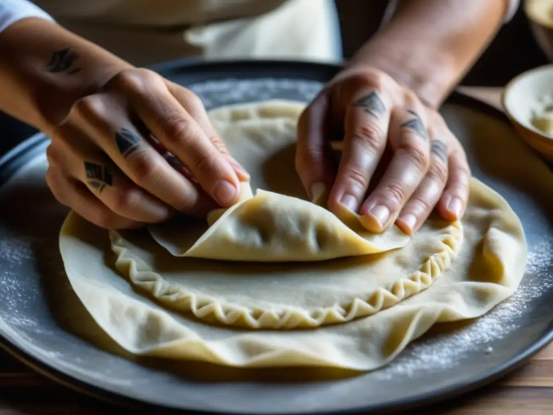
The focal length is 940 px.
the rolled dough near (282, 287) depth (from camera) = 57.9 cm
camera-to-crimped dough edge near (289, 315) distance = 55.1 cm
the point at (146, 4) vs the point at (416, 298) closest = The point at (416, 298)
